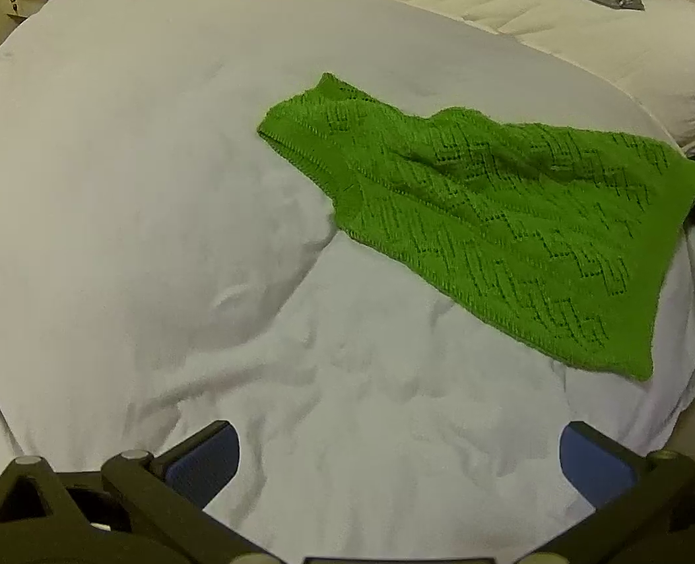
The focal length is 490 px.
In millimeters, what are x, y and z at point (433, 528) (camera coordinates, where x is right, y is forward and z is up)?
(71, 385, -213)

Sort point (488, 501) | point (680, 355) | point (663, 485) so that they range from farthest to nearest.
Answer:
point (680, 355), point (488, 501), point (663, 485)

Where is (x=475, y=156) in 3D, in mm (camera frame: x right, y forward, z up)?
(129, 482, 130)

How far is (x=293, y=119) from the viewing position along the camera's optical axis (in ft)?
1.914

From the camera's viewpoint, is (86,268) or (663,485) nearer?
(663,485)

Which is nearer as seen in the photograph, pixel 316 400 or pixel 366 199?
pixel 316 400

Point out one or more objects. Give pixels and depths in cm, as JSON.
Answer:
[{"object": "white bed", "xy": [112, 215], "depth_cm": 50.4}]

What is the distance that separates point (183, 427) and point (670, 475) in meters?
0.422

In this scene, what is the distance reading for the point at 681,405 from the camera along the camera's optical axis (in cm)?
52.4

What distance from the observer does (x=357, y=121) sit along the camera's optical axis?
55.0 cm

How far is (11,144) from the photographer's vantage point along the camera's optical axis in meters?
0.556

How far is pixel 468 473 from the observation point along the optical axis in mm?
409

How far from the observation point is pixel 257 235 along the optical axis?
0.531 metres

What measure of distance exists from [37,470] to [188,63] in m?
0.703

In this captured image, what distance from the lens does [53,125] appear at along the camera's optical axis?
0.578 metres

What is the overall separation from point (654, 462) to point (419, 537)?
1.153ft

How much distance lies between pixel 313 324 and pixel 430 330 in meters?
0.118

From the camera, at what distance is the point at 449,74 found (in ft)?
2.047
